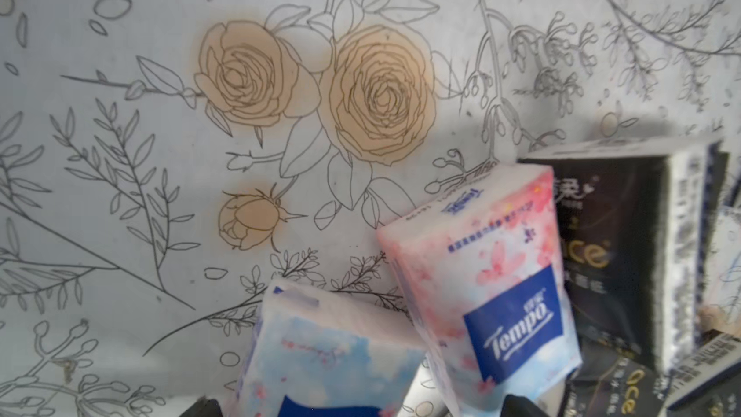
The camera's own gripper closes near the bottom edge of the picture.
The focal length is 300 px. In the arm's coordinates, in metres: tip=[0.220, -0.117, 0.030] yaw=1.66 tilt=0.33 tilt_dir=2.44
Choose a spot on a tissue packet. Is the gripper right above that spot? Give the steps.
Tissue packet: pixel (337, 351)
Where the gripper would land: (356, 410)
Offset right in the picture ≈ -0.007 m
Offset up in the picture ≈ 0.024 m
Picture right, in the arm's axes = (cos(yaw), sin(yaw)) = (cos(1.66), sin(1.66)) = (-0.089, 0.996)
Picture up, in the arm's axes = (-sin(yaw), cos(yaw)) = (-0.996, -0.089)
Move = offset right × picture right + offset up × picture up = -0.007 × (-0.089, 0.996) + 0.024 × (-0.996, -0.089) = (-0.023, -0.009) m
Goal = tip + move = (0.220, -0.117) + (-0.023, -0.009) = (0.197, -0.126) m
Distance to move = √((-0.023)² + (-0.009)²) = 0.025 m
Lined up (within 0.02 m)? 0.025 ≥ 0.02, so no
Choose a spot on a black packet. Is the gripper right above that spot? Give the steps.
Black packet: pixel (616, 391)
Where the gripper would land: (356, 410)
Offset right in the picture ≈ 0.112 m
Offset up in the picture ≈ -0.015 m, after correcting for the viewing angle (in raw pixels, the point is above the landing spot)
Picture right, in the arm's axes = (cos(yaw), sin(yaw)) = (cos(1.66), sin(1.66)) = (-0.089, 0.996)
Picture up, in the arm's axes = (-sin(yaw), cos(yaw)) = (-0.996, -0.089)
Move = offset right × picture right + offset up × picture up = 0.112 × (-0.089, 0.996) + (-0.015) × (-0.996, -0.089) = (0.005, 0.113) m
Goal = tip + move = (0.220, -0.117) + (0.005, 0.113) = (0.225, -0.004) m
Distance to move = √(0.005² + 0.113²) = 0.113 m
Lined up (within 0.02 m)? 0.113 ≥ 0.02, so no
